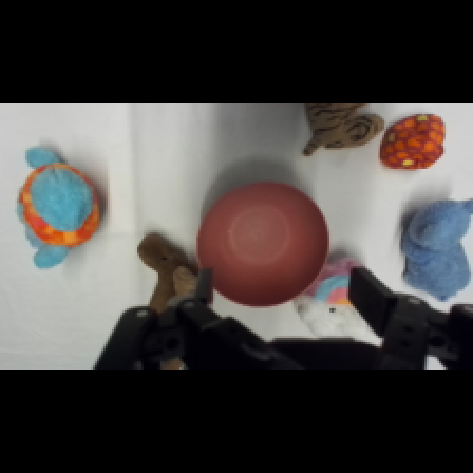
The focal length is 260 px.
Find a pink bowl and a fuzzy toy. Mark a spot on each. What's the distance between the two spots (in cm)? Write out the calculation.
Pink bowl: pixel (262, 246), depth ≈ 39.3 cm
Fuzzy toy: pixel (58, 207), depth ≈ 32.1 cm
Gap in the image plane ≈ 27.0 cm
Depth gap = 39.3 - 32.1 = 7.2 cm
Distance = √(gap in the image plane² + depth gap²) = √(27.0² + 7.2²) = 27.9 cm
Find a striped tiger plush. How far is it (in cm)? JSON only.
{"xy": [334, 125], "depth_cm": 30.2}
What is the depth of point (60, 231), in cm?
33.4
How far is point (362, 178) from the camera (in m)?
0.37
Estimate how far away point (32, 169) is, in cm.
36.7
